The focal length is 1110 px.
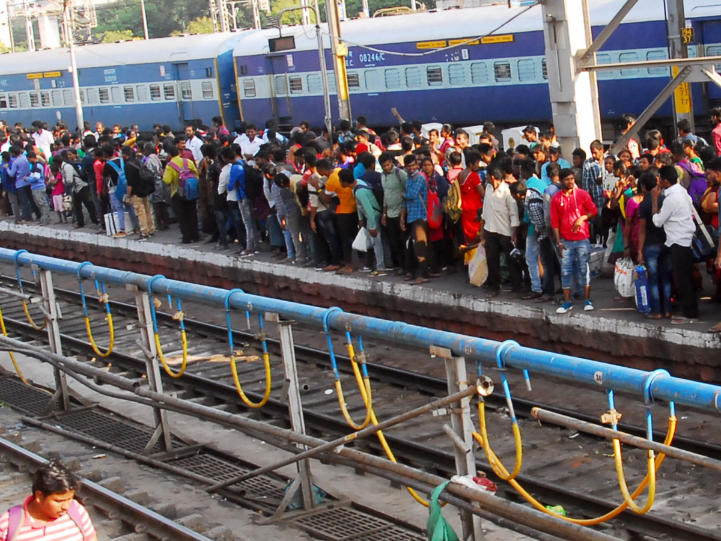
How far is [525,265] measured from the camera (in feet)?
41.2

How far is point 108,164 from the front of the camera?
59.6 feet

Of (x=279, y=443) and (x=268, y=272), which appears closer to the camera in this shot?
(x=279, y=443)

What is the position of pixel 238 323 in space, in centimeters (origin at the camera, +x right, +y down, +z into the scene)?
(-171, 74, 1554)

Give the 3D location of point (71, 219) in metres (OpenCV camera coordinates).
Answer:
(-5.82, -1.03, 22.41)

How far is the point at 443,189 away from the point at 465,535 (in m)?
7.96

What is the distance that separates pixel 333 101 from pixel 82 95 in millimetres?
12197

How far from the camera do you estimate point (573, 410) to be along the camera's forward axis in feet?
34.6

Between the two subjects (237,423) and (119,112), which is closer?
(237,423)

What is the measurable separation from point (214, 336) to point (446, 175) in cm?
369

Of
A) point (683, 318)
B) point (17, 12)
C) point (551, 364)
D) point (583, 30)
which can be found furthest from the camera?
point (17, 12)

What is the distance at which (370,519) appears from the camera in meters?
7.56

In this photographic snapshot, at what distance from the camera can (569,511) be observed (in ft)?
26.5

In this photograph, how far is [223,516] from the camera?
7801mm

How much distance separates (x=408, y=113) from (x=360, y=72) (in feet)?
6.12

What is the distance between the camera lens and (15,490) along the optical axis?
8.29 metres

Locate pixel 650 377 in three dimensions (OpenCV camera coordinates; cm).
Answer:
(128, 47, 490)

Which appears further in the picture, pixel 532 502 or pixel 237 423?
pixel 237 423

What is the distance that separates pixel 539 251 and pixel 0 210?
16.3 meters

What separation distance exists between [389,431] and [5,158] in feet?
47.0

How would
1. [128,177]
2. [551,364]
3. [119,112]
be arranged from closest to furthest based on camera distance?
[551,364] < [128,177] < [119,112]

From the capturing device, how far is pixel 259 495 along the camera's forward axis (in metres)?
8.26

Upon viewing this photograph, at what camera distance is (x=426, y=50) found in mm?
26297
